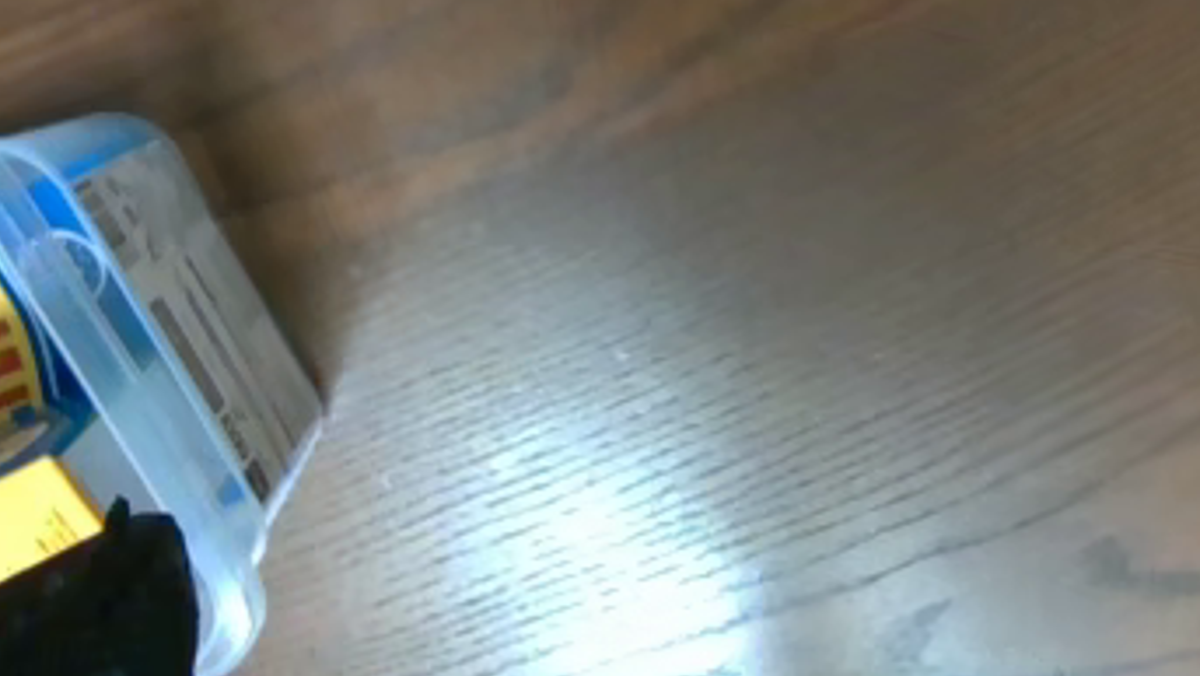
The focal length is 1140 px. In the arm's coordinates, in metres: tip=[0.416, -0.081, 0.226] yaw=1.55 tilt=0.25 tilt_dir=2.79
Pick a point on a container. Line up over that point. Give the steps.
Container: pixel (190, 418)
Spot straight below the gripper: (689, 158)
Offset right in the picture ≈ -0.119 m
Offset up in the picture ≈ -0.051 m
Picture right, in the arm's axes = (cos(yaw), sin(yaw)) = (cos(1.55), sin(1.55)) = (0.021, 1.000)
Picture up, in the arm's axes = (-sin(yaw), cos(yaw)) = (-1.000, 0.021)
Move = offset right × picture right + offset up × picture up = -0.119 × (0.021, 1.000) + (-0.051) × (-1.000, 0.021) = (0.049, -0.120) m
New position = tip + move = (0.416, -0.081) + (0.049, -0.120) = (0.465, -0.201) m
Distance to move = √(0.049² + (-0.120)²) = 0.130 m
Lined up already (within 0.02 m)? 0.130 ≥ 0.02, so no
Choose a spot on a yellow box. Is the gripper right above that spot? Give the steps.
Yellow box: pixel (19, 520)
Spot straight below the gripper: (689, 158)
Offset right in the picture ≈ -0.150 m
Offset up in the picture ≈ -0.066 m
Picture right, in the arm's axes = (cos(yaw), sin(yaw)) = (cos(1.55), sin(1.55)) = (0.021, 1.000)
Picture up, in the arm's axes = (-sin(yaw), cos(yaw)) = (-1.000, 0.021)
Move = offset right × picture right + offset up × picture up = -0.150 × (0.021, 1.000) + (-0.066) × (-1.000, 0.021) = (0.063, -0.151) m
New position = tip + move = (0.416, -0.081) + (0.063, -0.151) = (0.479, -0.232) m
Distance to move = √(0.063² + (-0.151)²) = 0.164 m
Lined up (within 0.02 m)? 0.164 ≥ 0.02, so no
